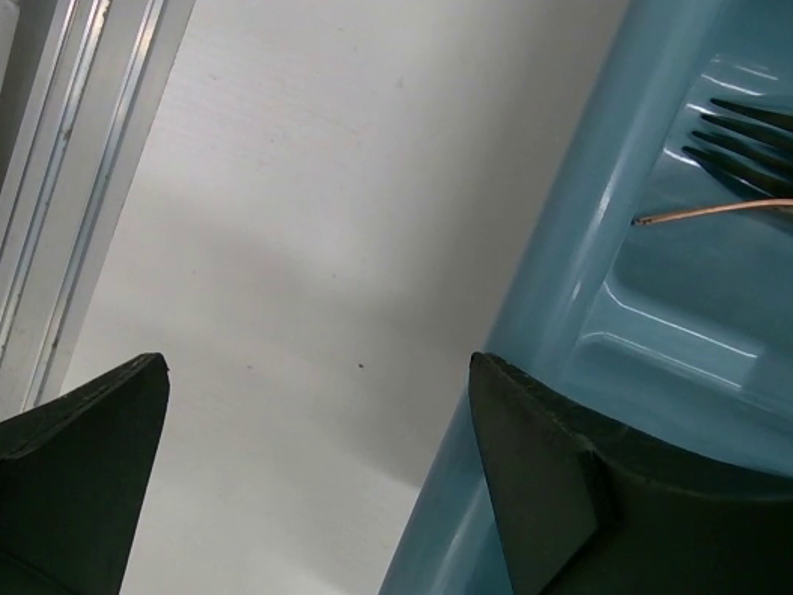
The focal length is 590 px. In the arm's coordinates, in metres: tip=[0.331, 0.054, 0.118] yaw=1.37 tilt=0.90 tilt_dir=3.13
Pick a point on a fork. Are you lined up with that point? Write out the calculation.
Fork: pixel (765, 161)
Where the gripper would land if lowered straight down: (381, 336)
Gap right in the picture ≈ 0.139 m
Gap up in the picture ≈ 0.063 m
Picture right, in the arm's axes = (cos(yaw), sin(yaw)) = (cos(1.37), sin(1.37)) = (0.199, 0.980)
Picture up, in the arm's axes = (-sin(yaw), cos(yaw)) = (-0.980, 0.199)
Move = gap right × picture right + gap up × picture up = 0.139 × (0.199, 0.980) + 0.063 × (-0.980, 0.199) = (-0.034, 0.149) m
Goal = tip + move = (0.331, 0.054) + (-0.034, 0.149) = (0.297, 0.203) m
Distance to move = √((-0.034)² + 0.149²) = 0.153 m
Lined up (within 0.02 m)? 0.153 ≥ 0.02, so no
